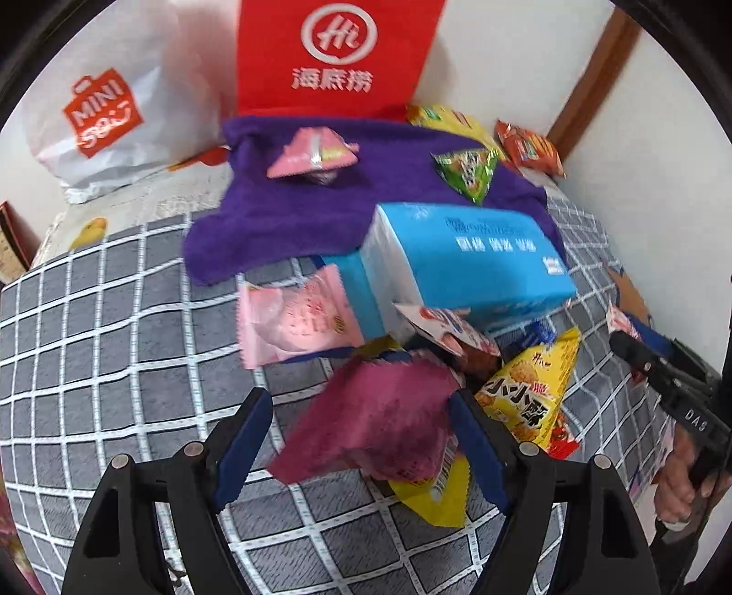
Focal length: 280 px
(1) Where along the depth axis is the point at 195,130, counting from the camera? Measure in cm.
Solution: 23.2 cm
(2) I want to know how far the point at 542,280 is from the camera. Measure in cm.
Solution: 17.0 cm
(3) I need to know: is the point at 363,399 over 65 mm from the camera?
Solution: yes
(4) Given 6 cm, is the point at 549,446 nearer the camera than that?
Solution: no
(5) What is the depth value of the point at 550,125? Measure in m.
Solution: 0.450 m
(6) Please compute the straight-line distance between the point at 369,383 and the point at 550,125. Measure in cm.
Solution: 76.3 cm
